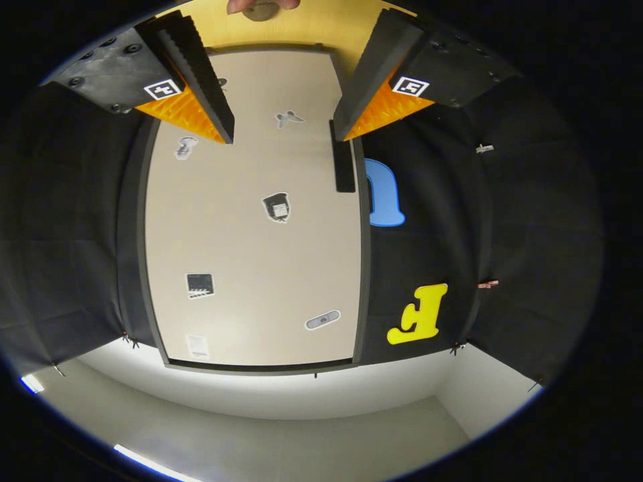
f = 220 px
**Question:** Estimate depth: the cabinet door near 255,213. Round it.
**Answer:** Approximately 31 cm.

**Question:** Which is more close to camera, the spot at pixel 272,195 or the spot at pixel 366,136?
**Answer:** The spot at pixel 272,195.

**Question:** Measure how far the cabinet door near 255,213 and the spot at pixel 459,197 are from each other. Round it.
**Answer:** Approximately 89 cm.

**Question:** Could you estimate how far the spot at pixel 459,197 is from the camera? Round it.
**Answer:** Approximately 81 cm.

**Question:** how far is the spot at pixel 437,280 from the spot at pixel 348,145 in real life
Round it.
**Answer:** Approximately 80 cm.

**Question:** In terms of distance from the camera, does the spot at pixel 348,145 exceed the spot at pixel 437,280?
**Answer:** Nope.

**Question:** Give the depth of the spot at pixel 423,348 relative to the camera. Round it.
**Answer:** Approximately 91 cm.

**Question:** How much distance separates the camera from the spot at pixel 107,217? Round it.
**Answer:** Approximately 66 cm.

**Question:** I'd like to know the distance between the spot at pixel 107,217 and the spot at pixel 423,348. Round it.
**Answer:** Approximately 174 cm.

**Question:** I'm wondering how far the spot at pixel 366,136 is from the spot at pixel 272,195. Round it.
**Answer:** Approximately 69 cm.

